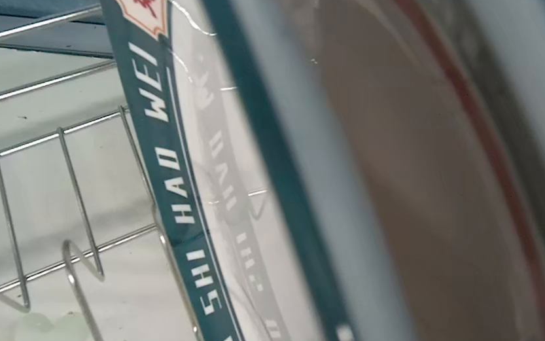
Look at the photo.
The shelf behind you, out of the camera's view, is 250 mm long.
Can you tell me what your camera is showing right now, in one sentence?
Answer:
A glossy teal-and-white surface with the letters SHI HAO WEI is seen close up beside metal wirework, with a blurry grey, brown and red curved shape on the right.
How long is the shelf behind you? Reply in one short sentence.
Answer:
The shelf behind me is 250 mm long.
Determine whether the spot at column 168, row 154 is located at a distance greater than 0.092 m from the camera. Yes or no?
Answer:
yes
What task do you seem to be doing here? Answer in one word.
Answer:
Unclear
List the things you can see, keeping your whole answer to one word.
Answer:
Rack
